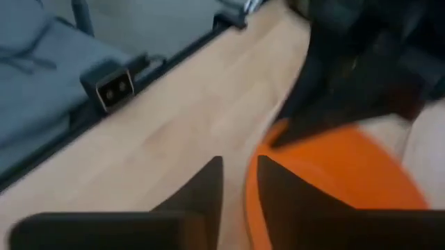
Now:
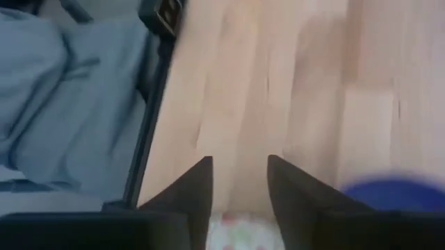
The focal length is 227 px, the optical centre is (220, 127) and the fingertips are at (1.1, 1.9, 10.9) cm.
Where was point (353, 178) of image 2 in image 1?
out of view
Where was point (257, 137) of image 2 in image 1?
out of view
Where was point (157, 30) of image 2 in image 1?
[93, 99]
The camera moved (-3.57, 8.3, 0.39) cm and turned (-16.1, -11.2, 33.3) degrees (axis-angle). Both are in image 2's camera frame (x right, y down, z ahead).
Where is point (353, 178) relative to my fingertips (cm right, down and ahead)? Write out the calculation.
In image 1: out of view, so can't triangulate
Depth by eye ~ 20.3 cm
Right of the camera = (x - centre x) * depth / focal length = (353 - 220) * 20.3 / 227 = 11.9 cm
Down from the camera = (y - centre y) * depth / focal length = (178 - 127) * 20.3 / 227 = 4.6 cm
From the fingertips = (right, down, depth) - fingertips = (11.9, 4.6, 20.3) - (1.1, 1.9, 10.9) = (10.8, 2.7, 9.4) cm
Between the fingers? no
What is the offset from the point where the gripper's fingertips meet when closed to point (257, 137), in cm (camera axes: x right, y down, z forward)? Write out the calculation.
In image 1: out of view, so can't triangulate
Depth by eye ~ 23.5 cm
Right of the camera = (x - centre x) * depth / focal length = (257 - 220) * 23.5 / 227 = 3.8 cm
Down from the camera = (y - centre y) * depth / focal length = (137 - 127) * 23.5 / 227 = 1.0 cm
From the fingertips = (right, down, depth) - fingertips = (3.8, 1.0, 23.5) - (1.1, 1.9, 10.9) = (2.7, -0.9, 12.6) cm
Between the fingers? no
